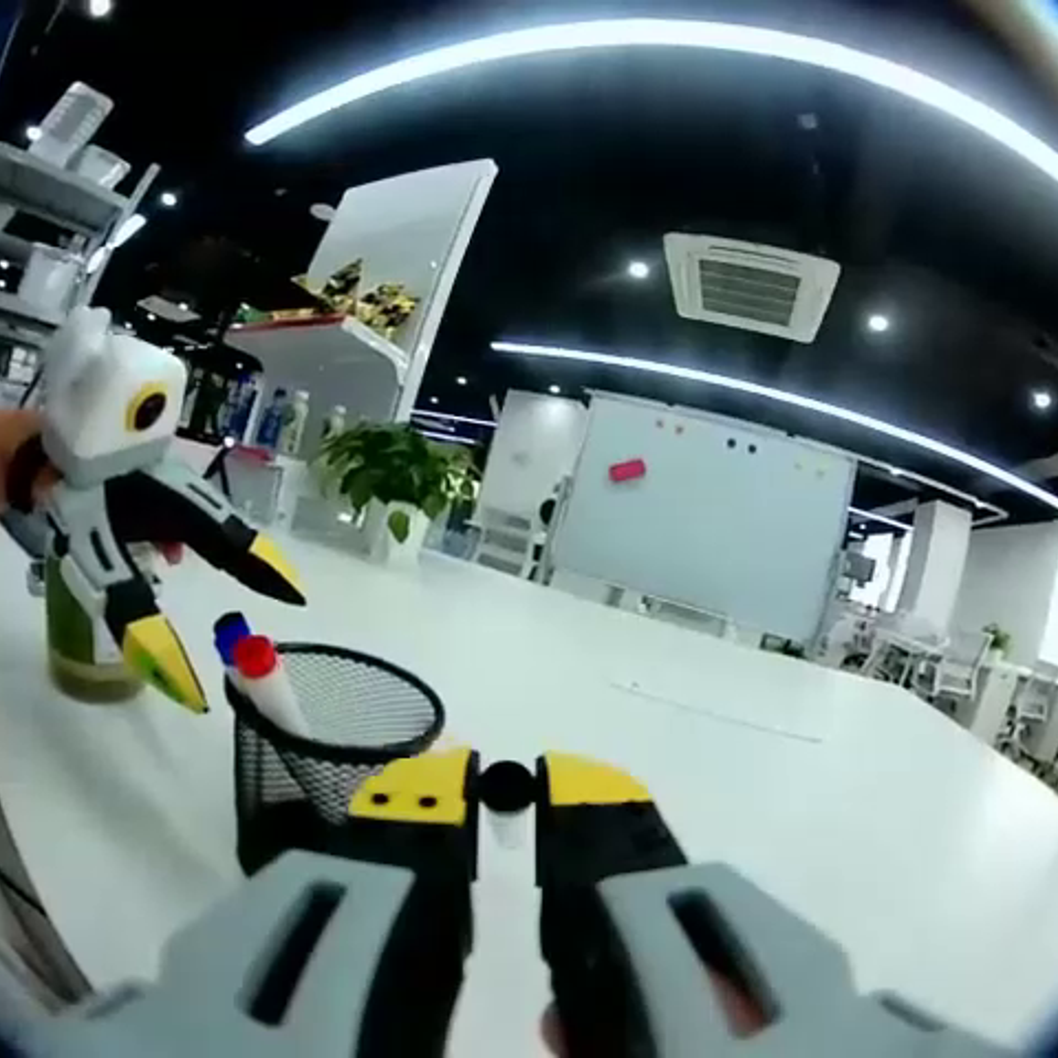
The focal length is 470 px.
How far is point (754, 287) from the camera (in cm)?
206.3
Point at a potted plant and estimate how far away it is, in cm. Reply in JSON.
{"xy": [393, 472], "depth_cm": 94.6}
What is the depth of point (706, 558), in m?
1.31
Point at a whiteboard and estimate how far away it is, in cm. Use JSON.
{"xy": [732, 523], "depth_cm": 128.6}
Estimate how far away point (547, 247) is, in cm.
292.6
